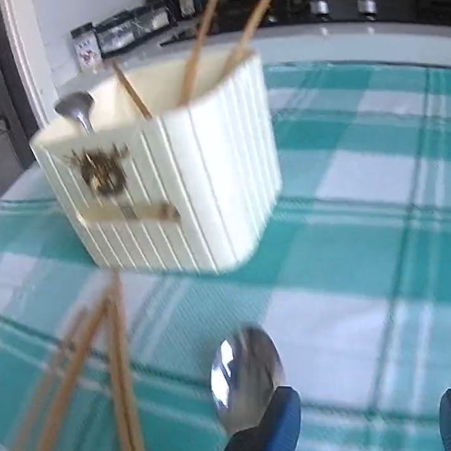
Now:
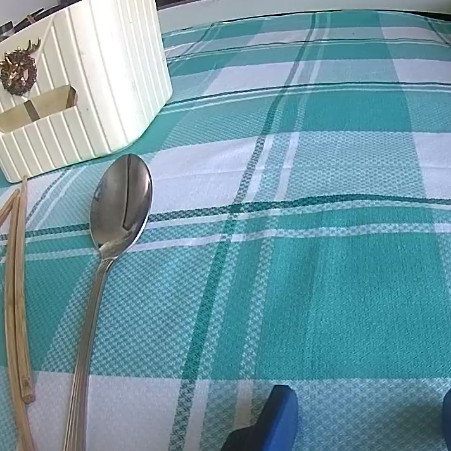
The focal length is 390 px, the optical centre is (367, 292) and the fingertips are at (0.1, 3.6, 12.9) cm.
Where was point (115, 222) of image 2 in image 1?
[246, 424]
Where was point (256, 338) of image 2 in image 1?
out of view
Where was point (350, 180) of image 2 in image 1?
out of view
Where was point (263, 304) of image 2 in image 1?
out of view
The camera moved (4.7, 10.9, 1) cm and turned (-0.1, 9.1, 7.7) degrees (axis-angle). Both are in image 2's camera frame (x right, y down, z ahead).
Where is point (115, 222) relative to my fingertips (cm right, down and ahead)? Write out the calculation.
Match in image 1: (246, 424)
Lens distortion: too large to triangulate
Estimated depth ≈ 16.9 cm
Right of the camera ≈ -13.0 cm
Down from the camera ≈ -3.6 cm
From the fingertips = (right, down, depth) - fingertips = (-13.0, -3.6, 16.9) - (0.1, 3.6, 12.9) = (-13.1, -7.2, 4.0) cm
Between the fingers? no
